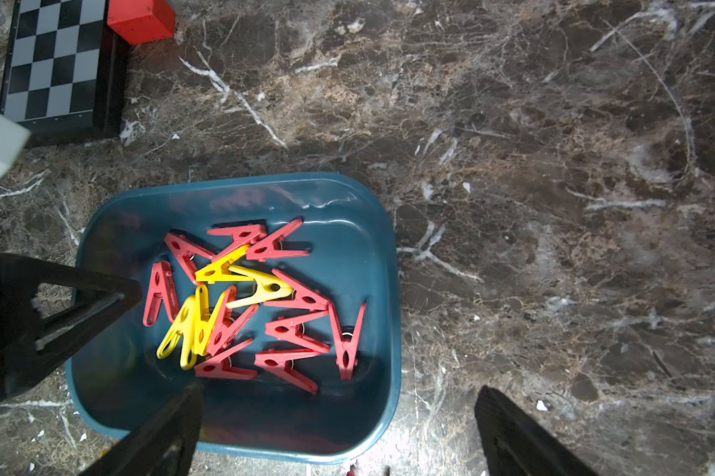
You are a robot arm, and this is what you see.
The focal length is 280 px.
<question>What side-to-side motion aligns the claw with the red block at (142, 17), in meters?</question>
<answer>It comes to 0.204 m to the left.</answer>
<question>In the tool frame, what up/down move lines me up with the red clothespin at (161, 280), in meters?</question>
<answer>The gripper should go 0.059 m down.</answer>
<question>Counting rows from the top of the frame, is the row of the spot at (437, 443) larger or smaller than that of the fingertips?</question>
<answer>The row number is larger for the spot at (437, 443).</answer>
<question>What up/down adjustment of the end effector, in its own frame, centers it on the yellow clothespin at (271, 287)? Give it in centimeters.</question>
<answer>Go 5.3 cm down.</answer>
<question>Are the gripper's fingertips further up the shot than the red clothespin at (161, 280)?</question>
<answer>No.</answer>
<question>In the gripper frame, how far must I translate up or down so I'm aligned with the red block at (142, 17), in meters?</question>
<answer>Move the gripper 0.153 m up.</answer>
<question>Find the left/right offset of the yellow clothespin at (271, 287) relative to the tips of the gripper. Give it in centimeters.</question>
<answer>It's 5.8 cm to the left.</answer>
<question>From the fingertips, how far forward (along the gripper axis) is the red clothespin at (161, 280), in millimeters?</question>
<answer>That'd be 151 mm.</answer>
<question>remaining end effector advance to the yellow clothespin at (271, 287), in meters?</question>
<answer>0.134 m.</answer>
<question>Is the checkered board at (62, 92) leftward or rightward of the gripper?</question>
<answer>Left.</answer>
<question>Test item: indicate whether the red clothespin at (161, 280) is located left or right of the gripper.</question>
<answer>That's left.</answer>
